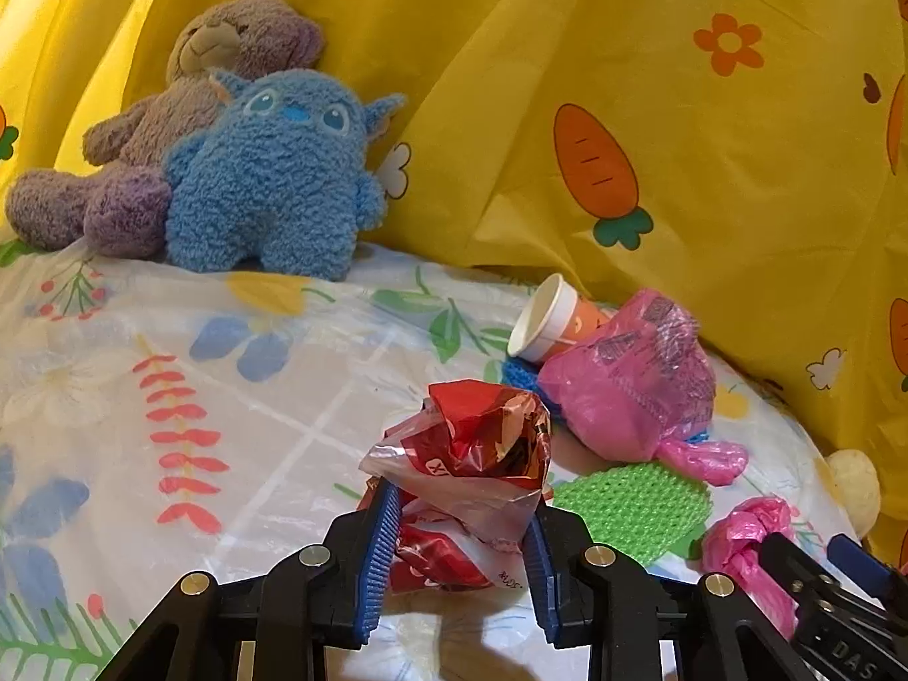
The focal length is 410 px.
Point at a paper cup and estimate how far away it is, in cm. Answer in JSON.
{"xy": [549, 320], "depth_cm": 27.1}
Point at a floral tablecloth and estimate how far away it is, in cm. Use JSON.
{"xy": [130, 390], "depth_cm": 17.0}
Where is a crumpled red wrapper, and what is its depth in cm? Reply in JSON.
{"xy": [464, 483], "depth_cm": 10.0}
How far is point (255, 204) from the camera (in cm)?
26.4
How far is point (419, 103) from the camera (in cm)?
32.5
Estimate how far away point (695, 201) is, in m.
0.342
